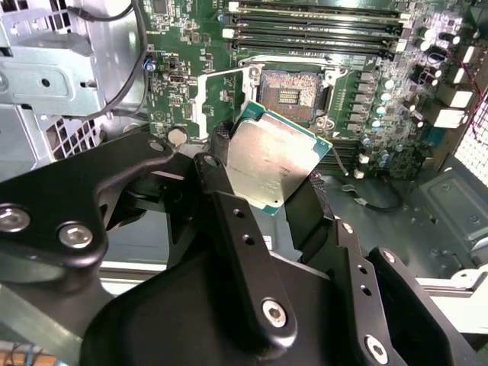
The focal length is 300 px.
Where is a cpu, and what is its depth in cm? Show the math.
Location: (274, 155)
Edges: (229, 137), (303, 181)
Size in the image = √((303 − 229)² + (181 − 137)²) = 86 px
Physical size ≈ 4.3 cm
Distance from the camera = focal length × physical size ÷ size in the image = 300 × 4.3 ÷ 86 = 15.0 cm
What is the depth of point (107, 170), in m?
0.083
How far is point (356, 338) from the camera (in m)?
0.067
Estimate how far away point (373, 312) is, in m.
0.078
